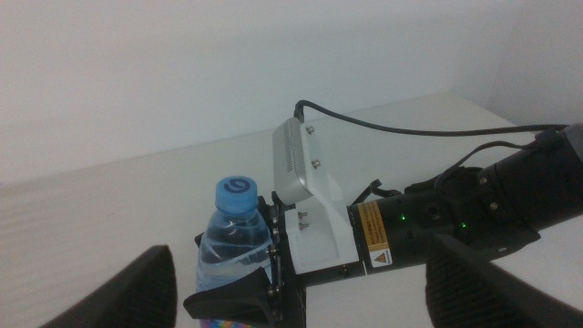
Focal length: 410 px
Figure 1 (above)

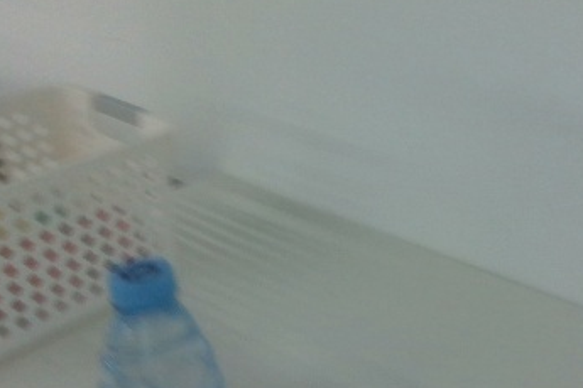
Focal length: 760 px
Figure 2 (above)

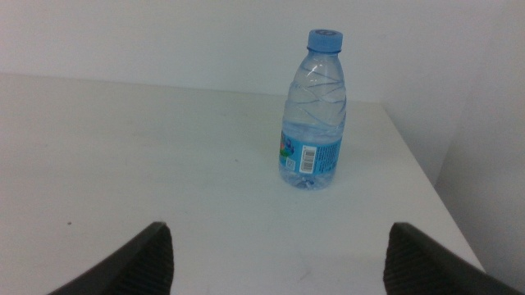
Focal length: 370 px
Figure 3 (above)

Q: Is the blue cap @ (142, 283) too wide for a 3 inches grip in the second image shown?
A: No.
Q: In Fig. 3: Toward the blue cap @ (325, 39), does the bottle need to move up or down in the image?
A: Up.
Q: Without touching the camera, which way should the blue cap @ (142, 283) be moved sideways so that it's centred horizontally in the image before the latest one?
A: Right.
